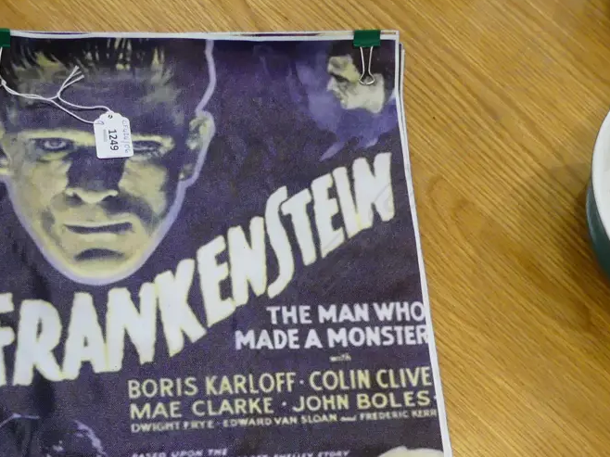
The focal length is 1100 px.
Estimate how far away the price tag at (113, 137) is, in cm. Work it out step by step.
Edges: (108, 110), (108, 159)
Real size ≈ 3.1 cm
Apparent size = 159 − 110 = 49 px
Distance = focal length × real size ÷ apparent size = 1100 × 3.1 ÷ 49 = 69.6 cm
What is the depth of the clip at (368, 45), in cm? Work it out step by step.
Edges: (366, 29), (366, 84)
Real size ≈ 3.8 cm
Apparent size = 84 − 29 = 55 px
Distance = focal length × real size ÷ apparent size = 1100 × 3.8 ÷ 55 = 76.0 cm
